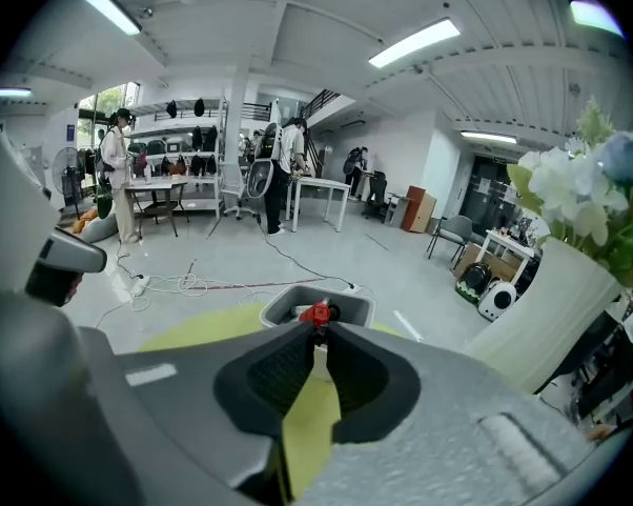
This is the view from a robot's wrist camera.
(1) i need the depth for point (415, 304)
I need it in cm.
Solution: 127.5 centimetres.
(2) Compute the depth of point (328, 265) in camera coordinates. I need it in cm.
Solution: 165.8 centimetres.
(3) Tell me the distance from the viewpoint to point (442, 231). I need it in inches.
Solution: 81.1 inches.
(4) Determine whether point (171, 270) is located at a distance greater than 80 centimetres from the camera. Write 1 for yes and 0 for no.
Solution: 1
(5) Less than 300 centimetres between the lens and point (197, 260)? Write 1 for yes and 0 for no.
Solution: 1
